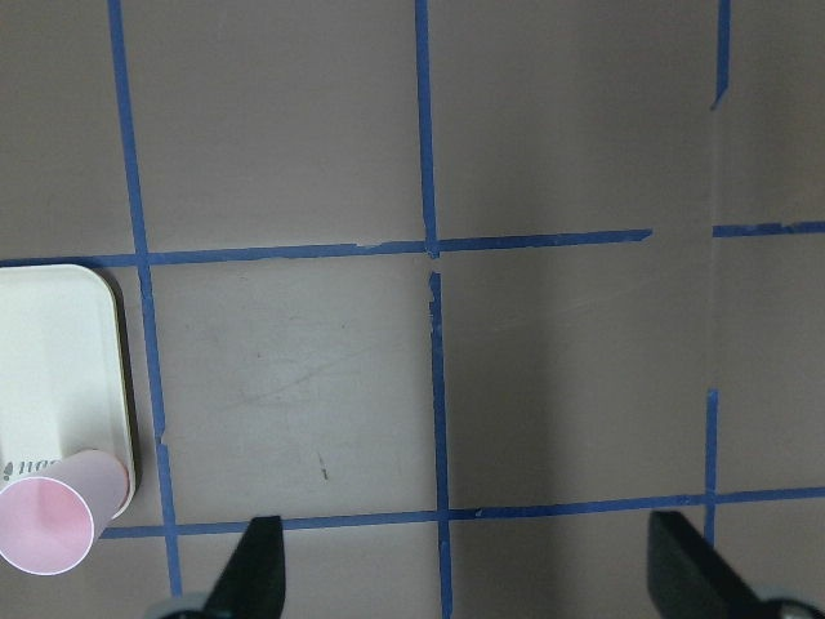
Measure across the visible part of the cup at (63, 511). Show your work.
Physical span ≈ 7.2 cm
Edge pixels: (45, 470), (83, 558)
Apparent span = √((83 − 45)² + (558 − 470)²) = 96 px
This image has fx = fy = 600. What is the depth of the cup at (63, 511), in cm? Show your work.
Distance = focal length × physical span / apparent span = 600 × 7.2 / 96 = 45.0 cm
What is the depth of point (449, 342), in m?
0.514
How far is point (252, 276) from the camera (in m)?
0.501
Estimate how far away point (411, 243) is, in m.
0.501
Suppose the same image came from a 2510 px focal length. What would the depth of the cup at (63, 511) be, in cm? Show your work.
Distance = focal length × physical span / apparent span = 2510 × 7.2 / 96 = 188.2 cm
